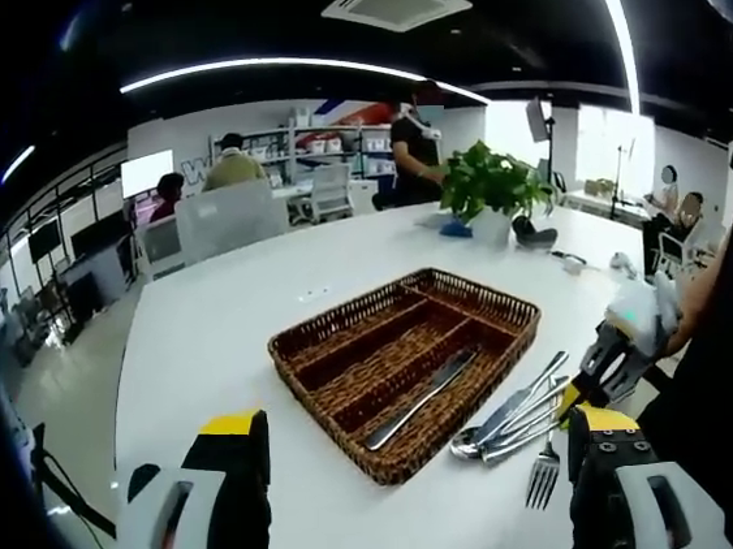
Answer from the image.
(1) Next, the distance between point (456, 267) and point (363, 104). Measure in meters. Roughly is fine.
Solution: 4.80 m.
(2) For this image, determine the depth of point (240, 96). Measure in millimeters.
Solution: 3314 mm.
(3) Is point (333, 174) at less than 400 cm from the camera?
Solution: Yes.
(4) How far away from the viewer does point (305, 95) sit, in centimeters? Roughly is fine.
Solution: 377 cm.
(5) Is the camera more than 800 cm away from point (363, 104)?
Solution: No.
